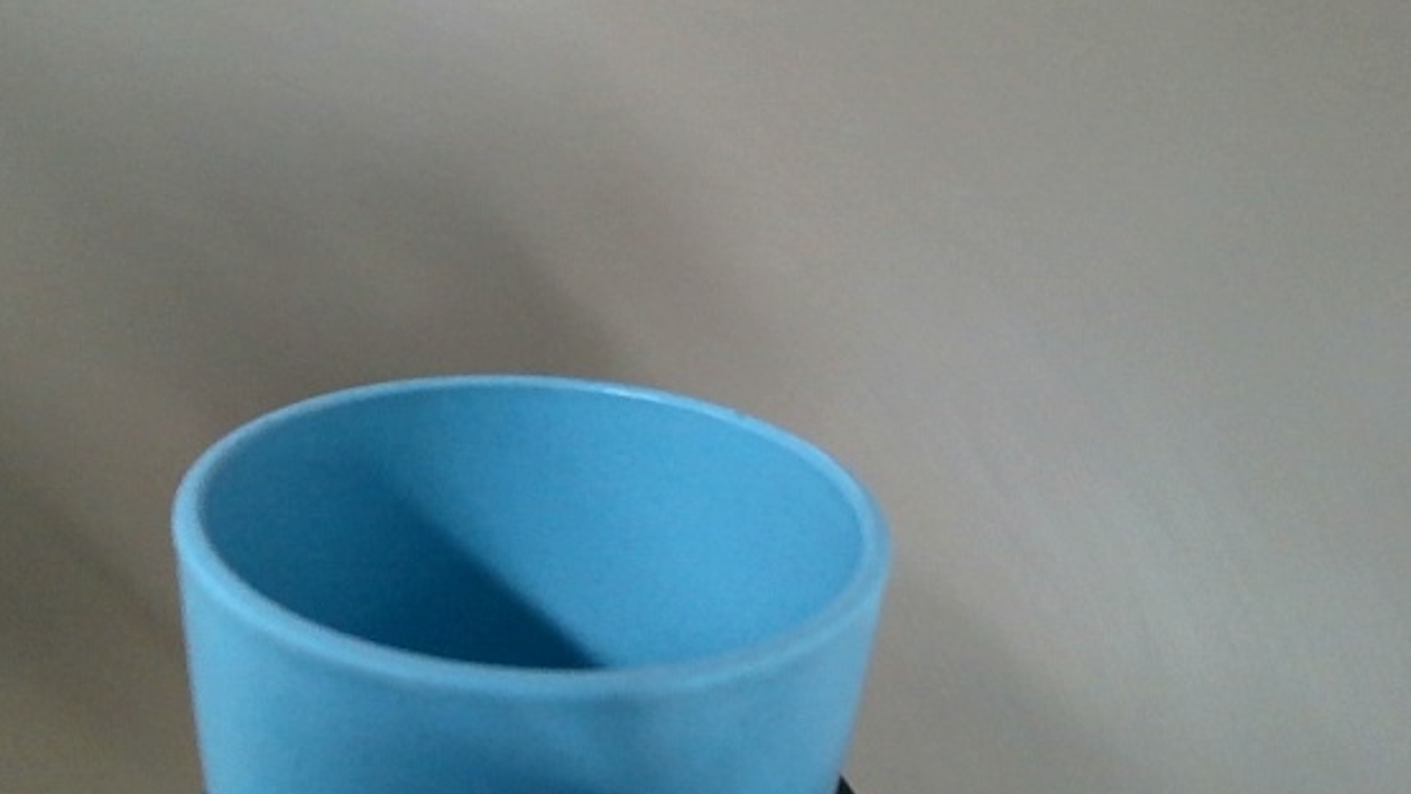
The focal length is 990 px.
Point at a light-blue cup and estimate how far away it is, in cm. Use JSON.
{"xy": [529, 634], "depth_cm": 15.5}
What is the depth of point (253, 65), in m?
0.269
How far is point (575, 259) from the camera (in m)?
0.260
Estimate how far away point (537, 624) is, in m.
0.154
